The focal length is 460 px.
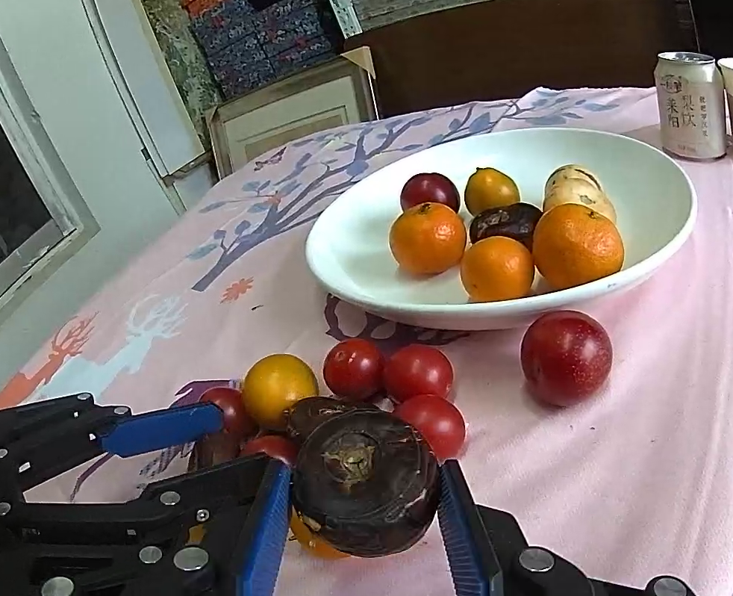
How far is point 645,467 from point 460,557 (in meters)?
0.101

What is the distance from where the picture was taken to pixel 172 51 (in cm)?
138.0

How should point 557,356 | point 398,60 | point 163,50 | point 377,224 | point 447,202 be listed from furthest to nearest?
1. point 163,50
2. point 398,60
3. point 377,224
4. point 447,202
5. point 557,356

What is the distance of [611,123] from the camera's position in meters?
0.412

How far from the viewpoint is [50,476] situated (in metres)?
0.149

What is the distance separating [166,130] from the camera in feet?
4.653

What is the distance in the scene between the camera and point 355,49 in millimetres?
1158

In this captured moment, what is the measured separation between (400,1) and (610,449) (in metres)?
1.292

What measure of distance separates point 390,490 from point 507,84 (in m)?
1.174

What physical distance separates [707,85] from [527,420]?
323mm

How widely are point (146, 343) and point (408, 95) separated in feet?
3.488

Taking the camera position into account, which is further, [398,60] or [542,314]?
[398,60]

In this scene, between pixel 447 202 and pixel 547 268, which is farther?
pixel 447 202

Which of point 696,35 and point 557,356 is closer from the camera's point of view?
point 557,356

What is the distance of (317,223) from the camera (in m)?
0.327

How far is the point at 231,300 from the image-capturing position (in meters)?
0.356

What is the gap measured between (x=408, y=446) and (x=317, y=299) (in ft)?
0.666

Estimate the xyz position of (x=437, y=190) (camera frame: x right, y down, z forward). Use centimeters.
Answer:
(4.7, -7.3, 30.2)

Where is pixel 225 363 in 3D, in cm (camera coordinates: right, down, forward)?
(-9.3, 4.1, 29.0)

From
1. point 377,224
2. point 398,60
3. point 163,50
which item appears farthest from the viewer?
point 163,50

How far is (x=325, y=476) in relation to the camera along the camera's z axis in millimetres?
113

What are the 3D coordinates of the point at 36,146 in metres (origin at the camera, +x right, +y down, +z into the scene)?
(-1.000, -0.505, 1.095)

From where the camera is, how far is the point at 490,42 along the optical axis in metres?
1.010
